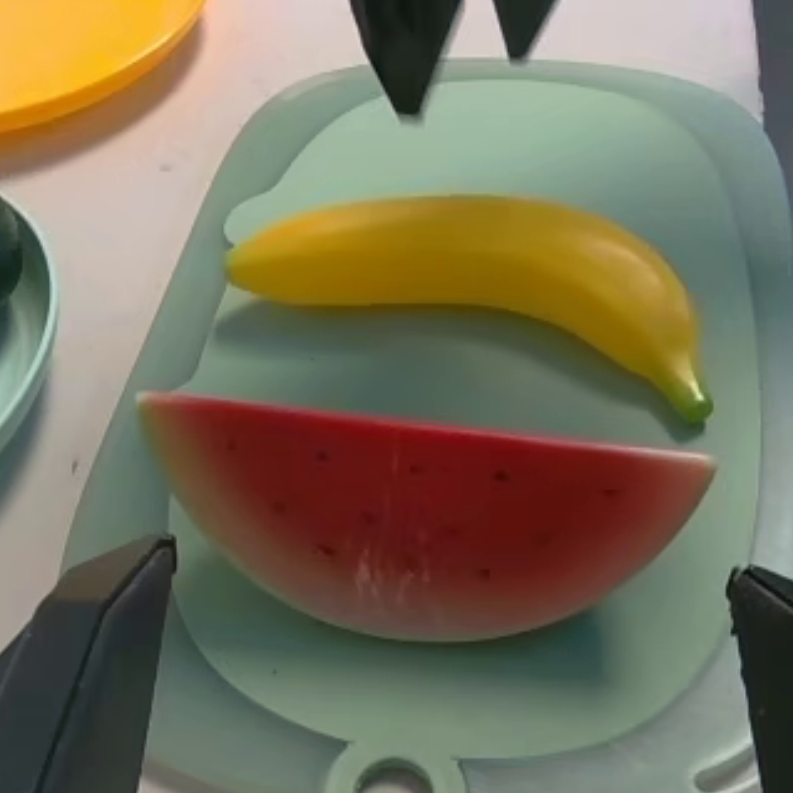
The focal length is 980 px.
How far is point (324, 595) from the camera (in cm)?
24.7
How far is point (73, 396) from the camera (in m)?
0.33
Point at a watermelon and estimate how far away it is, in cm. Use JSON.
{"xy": [411, 530], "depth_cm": 23.1}
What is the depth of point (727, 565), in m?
0.26
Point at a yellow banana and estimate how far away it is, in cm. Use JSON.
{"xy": [550, 262], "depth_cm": 31.7}
